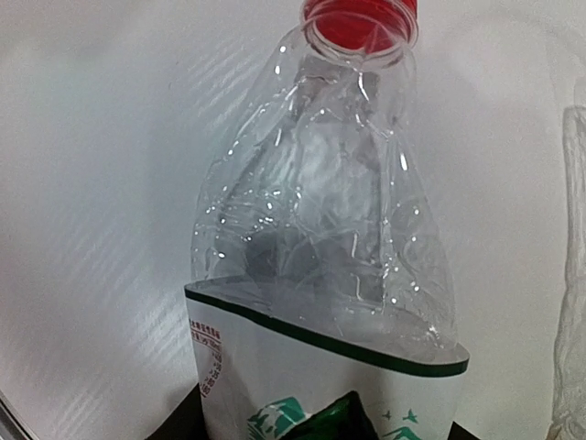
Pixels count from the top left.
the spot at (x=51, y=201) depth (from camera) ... 12 centimeters
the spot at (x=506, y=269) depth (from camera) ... 12 centimeters
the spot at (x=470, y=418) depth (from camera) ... 11 centimeters
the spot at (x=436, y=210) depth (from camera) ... 12 centimeters
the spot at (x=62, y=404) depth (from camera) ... 12 centimeters
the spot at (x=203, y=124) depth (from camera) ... 12 centimeters
